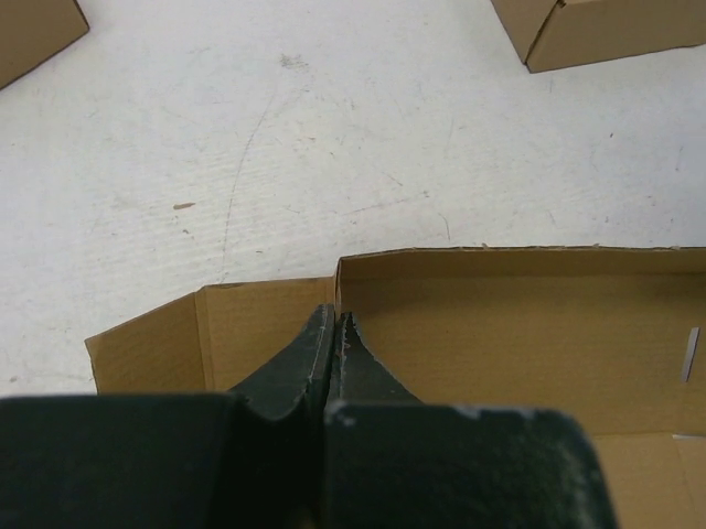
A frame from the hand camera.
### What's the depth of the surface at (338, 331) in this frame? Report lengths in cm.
11.9

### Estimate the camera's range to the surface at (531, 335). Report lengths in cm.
21.9

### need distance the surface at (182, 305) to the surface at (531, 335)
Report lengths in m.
0.171

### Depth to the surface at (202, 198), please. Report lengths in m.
0.259

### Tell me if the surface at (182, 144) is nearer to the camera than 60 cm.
Yep.

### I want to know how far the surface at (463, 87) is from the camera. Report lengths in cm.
30.3

